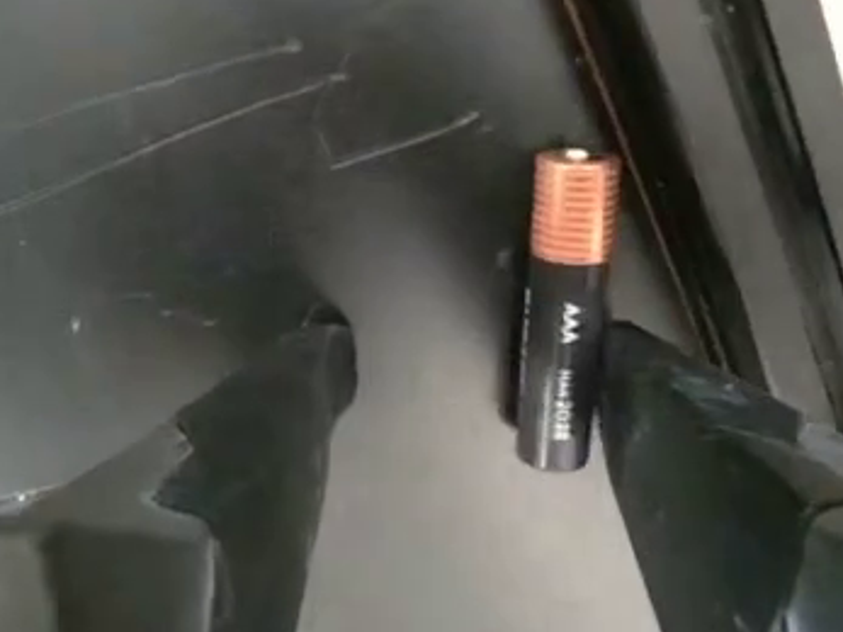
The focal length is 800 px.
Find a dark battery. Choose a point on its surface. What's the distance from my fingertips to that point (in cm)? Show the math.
Where the fingertips would meet: at (448, 358), depth ≈ 10.9 cm
Dark battery: at (557, 307), depth ≈ 9.9 cm
Ahead = object depth − fingertip depth = 9.9 − 10.9 = -1.0 cm
Right of the fingertips ≈ 1.3 cm
Down from the fingertips ≈ -0.8 cm
Total distance = √(ahead² + right² + down²) = √((-1.0)² + 1.3² + (-0.8)²) = 1.8 cm
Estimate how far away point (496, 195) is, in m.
0.10
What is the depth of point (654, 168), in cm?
9.5
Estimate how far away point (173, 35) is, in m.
0.09
